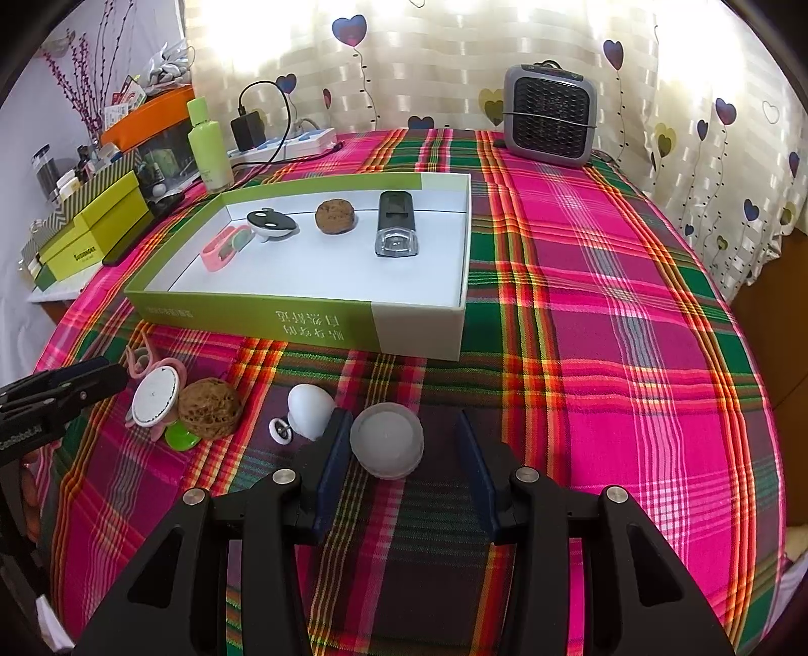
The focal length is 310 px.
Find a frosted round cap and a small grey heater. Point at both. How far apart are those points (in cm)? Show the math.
Frosted round cap: pixel (385, 433), depth: about 11.0 cm
Small grey heater: pixel (551, 105), depth: about 25.6 cm
Offset across the image: about 35.8 cm
Depth offset = 25.6 - 11.0 = 14.6 cm
Distance = sqrt(offset across the image^2 + depth offset^2) = sqrt(35.8^2 + 14.6^2) = 38.7 cm
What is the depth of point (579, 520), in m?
0.06
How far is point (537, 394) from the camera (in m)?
0.13
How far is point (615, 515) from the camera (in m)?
0.05
